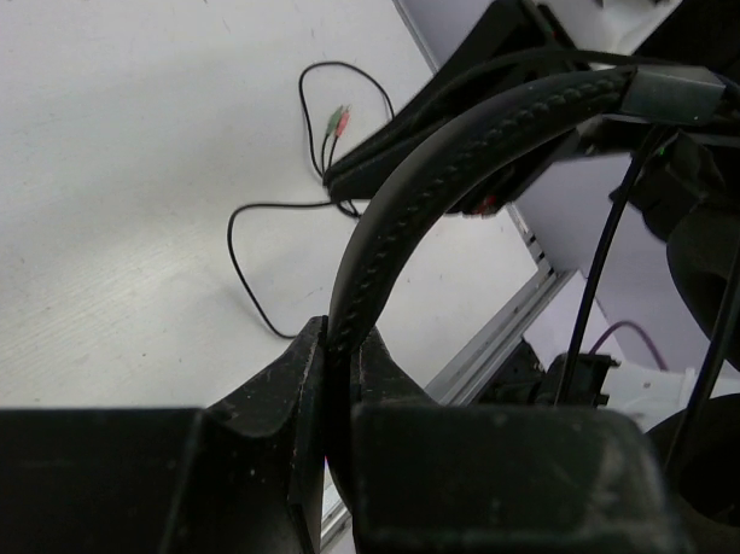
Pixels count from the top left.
**Could you estimate how far point <273, 211> is from the camera, in m? Tell me briefly.**
Looks like 0.463 metres.

**Check which of point <155, 208> and point <376, 380> is farther from the camera. Answer in a sentence.**
Point <155, 208>, it's more distant.

**How far away does point <192, 330> sit from the point where this was shot, in m? Tell me briefly.**
Roughly 0.393 metres.

